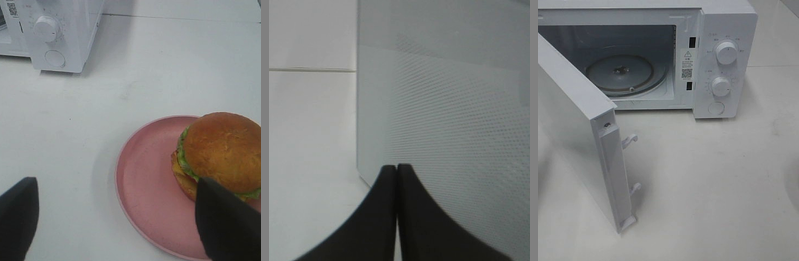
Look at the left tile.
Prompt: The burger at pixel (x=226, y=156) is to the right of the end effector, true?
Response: Yes

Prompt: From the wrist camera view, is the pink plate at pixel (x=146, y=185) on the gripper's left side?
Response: No

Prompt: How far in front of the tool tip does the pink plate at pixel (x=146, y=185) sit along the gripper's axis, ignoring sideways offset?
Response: 22.7 centimeters forward.

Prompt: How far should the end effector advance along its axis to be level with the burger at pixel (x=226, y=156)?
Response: 17.1 centimeters.

